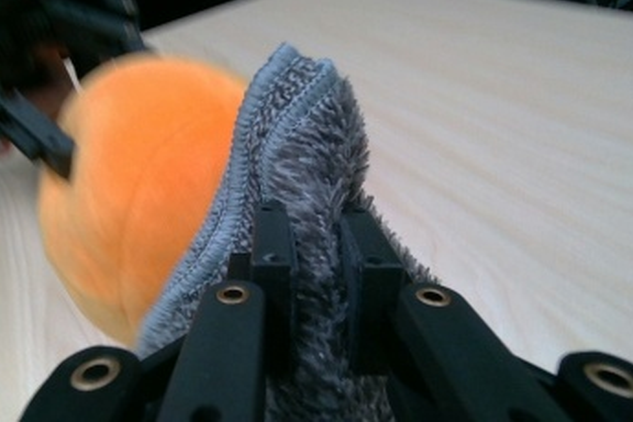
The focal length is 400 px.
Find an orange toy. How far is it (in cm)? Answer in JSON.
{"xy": [147, 120], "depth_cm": 14.9}
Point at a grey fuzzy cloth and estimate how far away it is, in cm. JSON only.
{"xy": [298, 160], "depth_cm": 9.5}
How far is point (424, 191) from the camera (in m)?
0.24
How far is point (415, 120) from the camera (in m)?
0.29
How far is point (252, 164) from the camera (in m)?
0.10
